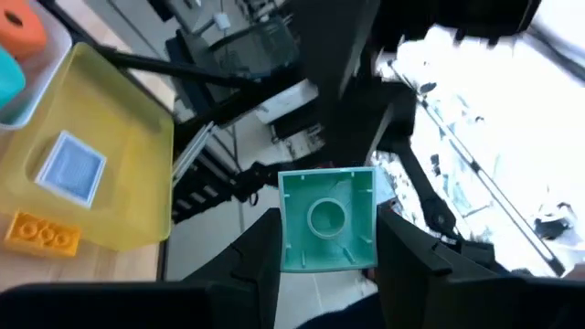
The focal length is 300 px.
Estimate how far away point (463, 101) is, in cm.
351.3
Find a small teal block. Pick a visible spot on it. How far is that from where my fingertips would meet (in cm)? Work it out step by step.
Where the fingertips would meet: pixel (322, 219), depth ≈ 11.0 cm
Small teal block: pixel (327, 196), depth ≈ 9.6 cm
Forward = object depth − fingertip depth = 9.6 − 11.0 = -1.4 cm
Right of the fingertips ≈ 0.0 cm
Down from the fingertips ≈ -1.0 cm
Total distance = √(forward² + right² + down²) = √((-1.4)² + 0.0² + (-1.0)²) = 1.7 cm
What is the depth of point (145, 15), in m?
2.44
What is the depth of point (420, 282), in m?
0.06
